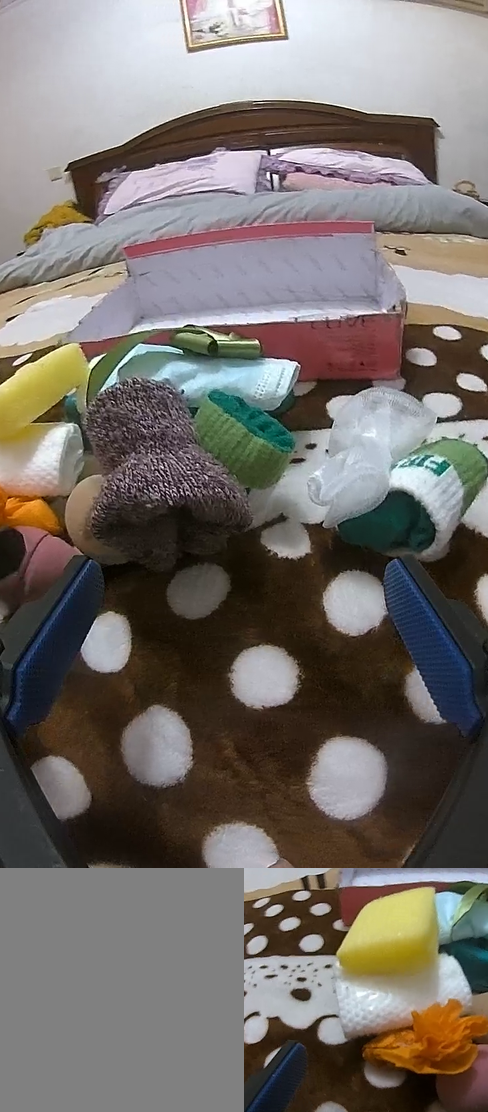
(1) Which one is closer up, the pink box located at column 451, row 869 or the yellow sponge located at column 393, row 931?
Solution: yellow sponge
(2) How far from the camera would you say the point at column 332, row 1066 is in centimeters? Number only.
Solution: 16.0
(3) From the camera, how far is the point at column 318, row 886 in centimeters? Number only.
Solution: 36.7
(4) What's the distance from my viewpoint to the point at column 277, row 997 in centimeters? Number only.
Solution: 21.5
